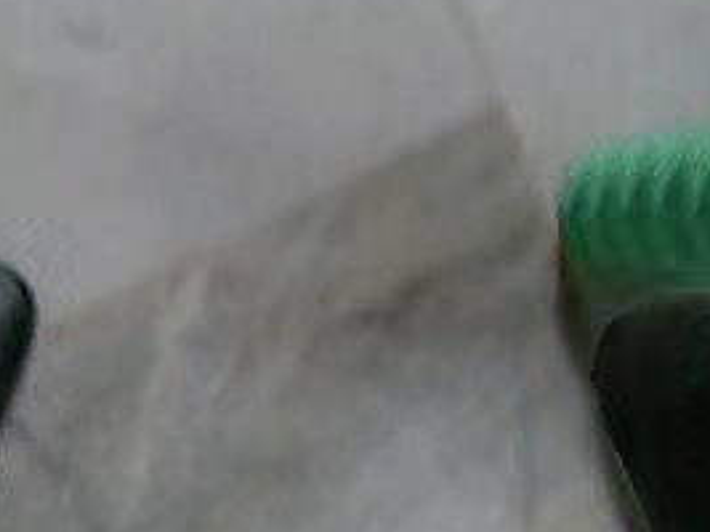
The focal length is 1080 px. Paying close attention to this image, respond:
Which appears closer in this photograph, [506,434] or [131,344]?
[131,344]

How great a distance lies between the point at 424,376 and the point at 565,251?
0.388ft

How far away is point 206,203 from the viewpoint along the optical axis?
62.9 cm

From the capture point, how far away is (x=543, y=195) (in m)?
0.69

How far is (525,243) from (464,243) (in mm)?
40

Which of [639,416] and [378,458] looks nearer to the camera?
[639,416]

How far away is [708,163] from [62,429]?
0.38 meters

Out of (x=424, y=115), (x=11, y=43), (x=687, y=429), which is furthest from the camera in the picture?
(x=424, y=115)

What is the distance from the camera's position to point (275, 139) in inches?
25.20

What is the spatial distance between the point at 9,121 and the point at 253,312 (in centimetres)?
18.2

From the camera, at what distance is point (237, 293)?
63.8cm

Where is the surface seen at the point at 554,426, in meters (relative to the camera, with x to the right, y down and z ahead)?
(0.121, 0.102, 0.702)

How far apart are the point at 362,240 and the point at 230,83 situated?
124mm

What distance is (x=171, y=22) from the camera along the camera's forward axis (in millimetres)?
618

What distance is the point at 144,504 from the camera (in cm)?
62.6

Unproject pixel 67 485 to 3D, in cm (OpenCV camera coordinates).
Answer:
(-16.8, 13.0, 61.2)

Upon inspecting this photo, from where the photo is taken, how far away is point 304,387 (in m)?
0.65

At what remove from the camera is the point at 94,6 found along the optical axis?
60.4 centimetres

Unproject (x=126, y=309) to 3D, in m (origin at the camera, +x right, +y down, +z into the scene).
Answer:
(-0.134, 0.027, 0.618)

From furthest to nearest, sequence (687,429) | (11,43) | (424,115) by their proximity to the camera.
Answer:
(424,115), (11,43), (687,429)

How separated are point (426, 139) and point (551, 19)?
10.9cm

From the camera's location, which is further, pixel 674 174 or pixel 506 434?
pixel 506 434

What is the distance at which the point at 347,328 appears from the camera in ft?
2.16
